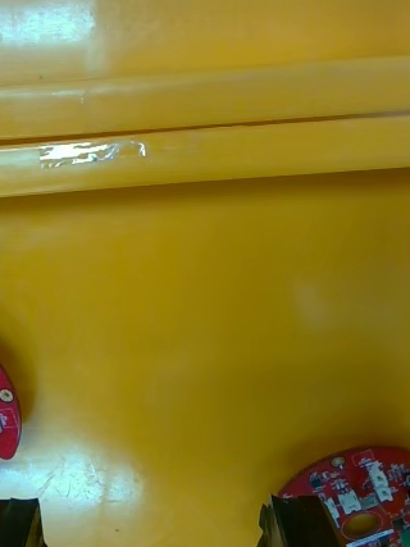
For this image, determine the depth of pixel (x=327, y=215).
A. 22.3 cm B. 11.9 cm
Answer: A
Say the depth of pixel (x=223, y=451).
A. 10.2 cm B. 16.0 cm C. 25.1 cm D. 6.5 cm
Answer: C
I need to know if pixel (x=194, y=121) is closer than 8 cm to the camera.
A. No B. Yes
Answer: A
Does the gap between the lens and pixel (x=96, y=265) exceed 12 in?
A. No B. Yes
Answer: A
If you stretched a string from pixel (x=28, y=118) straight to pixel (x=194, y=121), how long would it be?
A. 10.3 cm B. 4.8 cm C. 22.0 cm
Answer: B
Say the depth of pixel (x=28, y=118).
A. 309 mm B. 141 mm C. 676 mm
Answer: B
